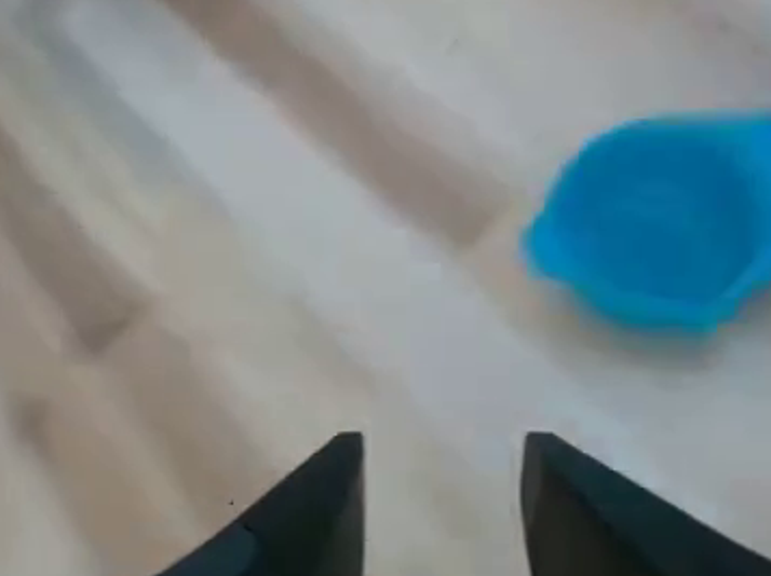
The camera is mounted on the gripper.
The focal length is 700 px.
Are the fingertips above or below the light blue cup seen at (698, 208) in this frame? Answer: below
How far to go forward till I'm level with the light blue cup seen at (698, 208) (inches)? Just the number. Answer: 4.3
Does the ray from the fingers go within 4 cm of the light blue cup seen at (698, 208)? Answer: no
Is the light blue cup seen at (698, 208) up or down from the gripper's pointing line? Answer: up
